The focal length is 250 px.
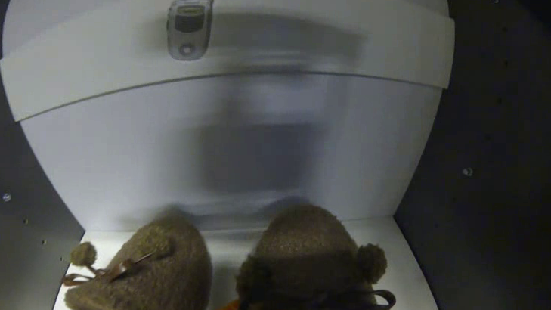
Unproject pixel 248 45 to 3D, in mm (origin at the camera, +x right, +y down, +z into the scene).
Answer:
(-14, -73, 130)

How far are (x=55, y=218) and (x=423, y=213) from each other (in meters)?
0.349

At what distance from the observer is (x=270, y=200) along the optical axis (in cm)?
20.5

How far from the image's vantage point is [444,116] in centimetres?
15.9

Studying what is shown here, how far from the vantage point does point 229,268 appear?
0.606 ft

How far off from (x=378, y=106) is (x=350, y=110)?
22 millimetres

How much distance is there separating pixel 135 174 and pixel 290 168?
0.121 m

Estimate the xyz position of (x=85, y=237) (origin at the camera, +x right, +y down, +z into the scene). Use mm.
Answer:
(-210, 94, 200)

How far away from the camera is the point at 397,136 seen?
0.584 feet

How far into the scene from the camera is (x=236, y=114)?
0.155 meters

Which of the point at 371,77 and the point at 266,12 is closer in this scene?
the point at 266,12

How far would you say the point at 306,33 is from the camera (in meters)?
0.128

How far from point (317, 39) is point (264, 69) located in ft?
0.126

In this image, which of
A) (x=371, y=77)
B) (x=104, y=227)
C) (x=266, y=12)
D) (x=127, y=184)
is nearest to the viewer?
(x=266, y=12)

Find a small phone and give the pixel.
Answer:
[189, 26]

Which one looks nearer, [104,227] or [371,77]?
[371,77]

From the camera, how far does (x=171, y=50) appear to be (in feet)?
0.406

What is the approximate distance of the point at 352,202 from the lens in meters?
0.218
